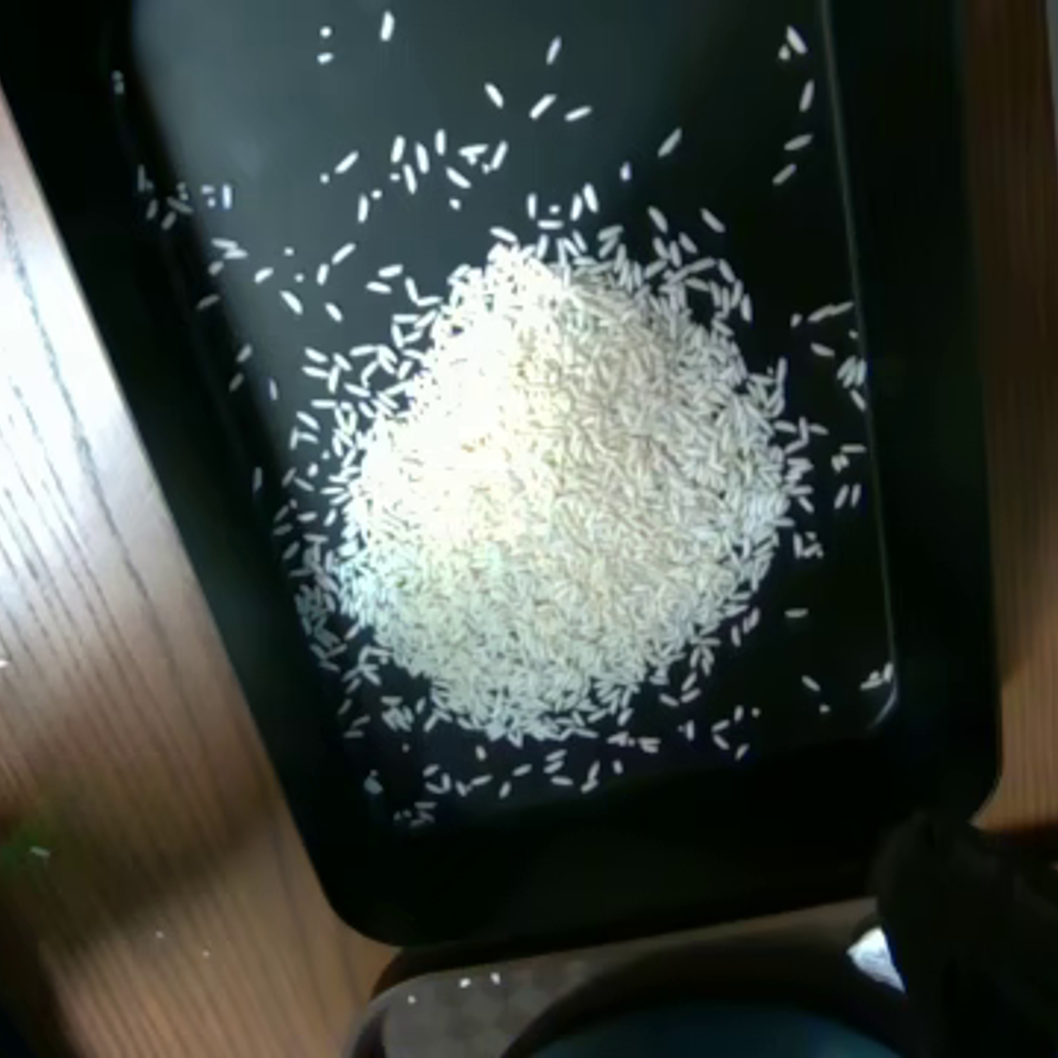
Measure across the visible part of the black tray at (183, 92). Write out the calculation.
Real span ≈ 20.0 cm
Edges: (160, 475), (979, 429)
Span in the image = √((979 − 160)² + (475 − 429)²) = 820 px
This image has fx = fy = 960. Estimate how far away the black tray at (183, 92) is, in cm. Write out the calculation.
Depth = focal length × real span / span in the image = 960 × 20.0 / 820 = 23.4 cm
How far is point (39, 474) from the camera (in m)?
0.269
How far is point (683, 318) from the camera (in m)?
0.244
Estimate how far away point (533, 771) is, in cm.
30.0
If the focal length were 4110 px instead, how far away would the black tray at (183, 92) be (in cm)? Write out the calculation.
Depth = focal length × real span / span in the image = 4110 × 20.0 / 820 = 100.2 cm
